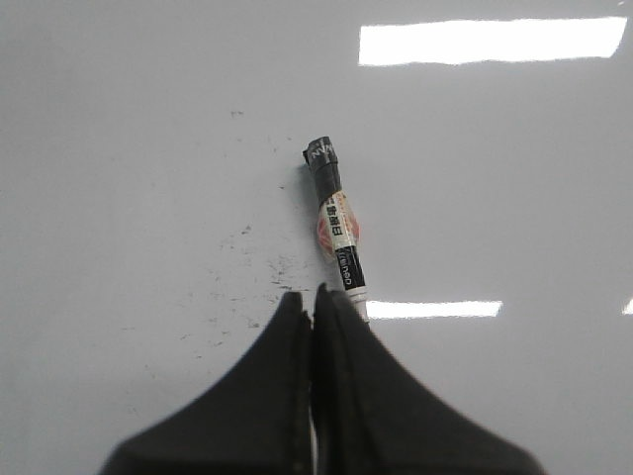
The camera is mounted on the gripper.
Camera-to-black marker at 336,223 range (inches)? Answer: 12.9
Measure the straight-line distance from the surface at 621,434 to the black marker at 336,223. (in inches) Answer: 9.2
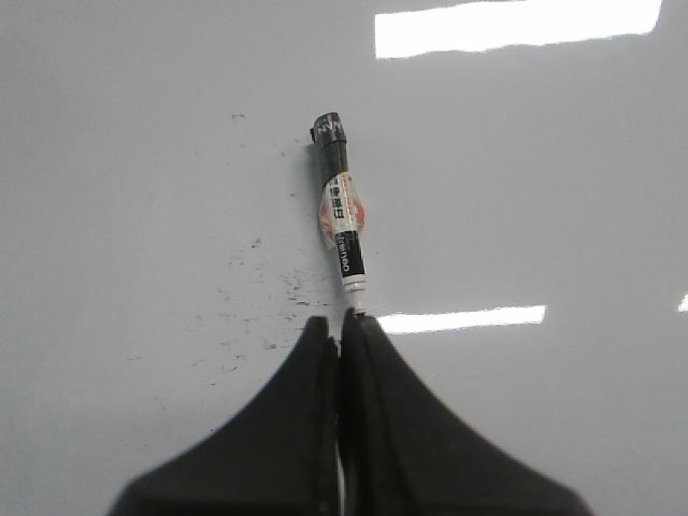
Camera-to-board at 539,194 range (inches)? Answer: 14.1
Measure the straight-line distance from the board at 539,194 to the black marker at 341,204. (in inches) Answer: 5.4
